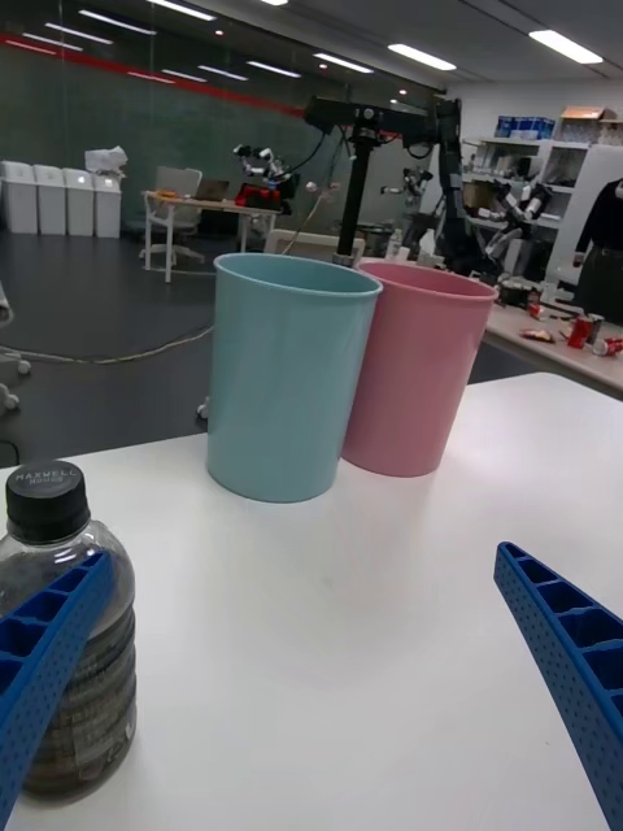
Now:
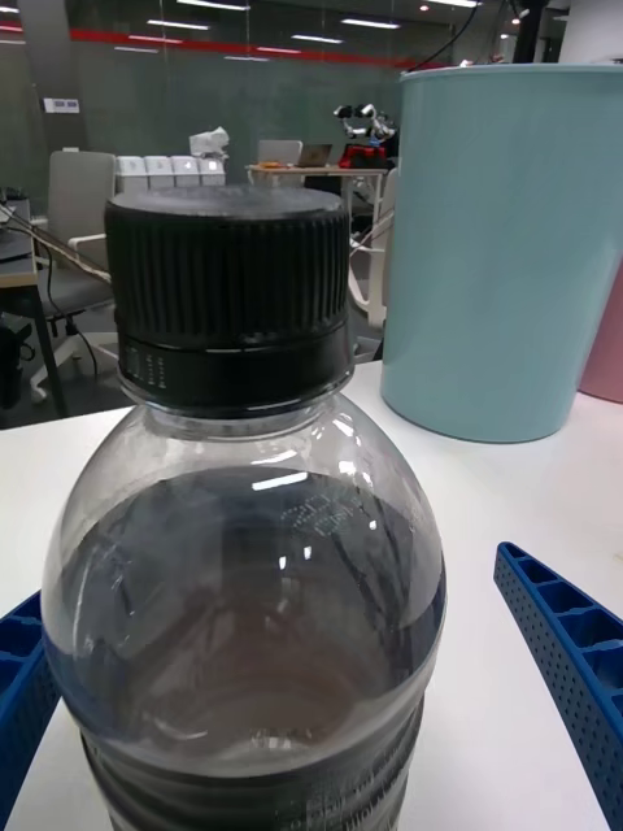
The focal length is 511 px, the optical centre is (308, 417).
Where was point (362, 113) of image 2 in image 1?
[260, 155]
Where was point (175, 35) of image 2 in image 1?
[75, 43]
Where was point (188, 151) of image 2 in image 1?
[83, 165]
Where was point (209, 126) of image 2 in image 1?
[107, 144]
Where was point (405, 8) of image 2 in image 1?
[305, 62]
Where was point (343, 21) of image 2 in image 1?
[247, 62]
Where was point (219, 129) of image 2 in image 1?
[118, 148]
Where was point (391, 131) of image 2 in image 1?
[286, 175]
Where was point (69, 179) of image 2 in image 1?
out of view
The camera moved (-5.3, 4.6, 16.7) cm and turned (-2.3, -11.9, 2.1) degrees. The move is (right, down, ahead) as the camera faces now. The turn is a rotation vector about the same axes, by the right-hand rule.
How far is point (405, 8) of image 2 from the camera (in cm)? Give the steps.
Match in image 1: (305, 62)
Lens distortion: small
Without the rotation = (305, 62) rotated by (2.3, 11.9, -2.1) degrees = (400, 22)
Shift in y = 22 − 8 = 14 px
Pixels from centre = 22 − 417 = -395 px
Depth = (focal length × move down − pixels from centre × move ahead) ÷ shift = (511 × 4.6 − (-395) × 16.7) ÷ 14 = (2350.6 − (-6596.5)) ÷ 14 = 8947.1 ÷ 14 = 639.1 cm
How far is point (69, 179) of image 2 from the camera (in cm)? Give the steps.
Match in image 1: out of view, so can't triangulate
Depth ≈ 224.6 cm
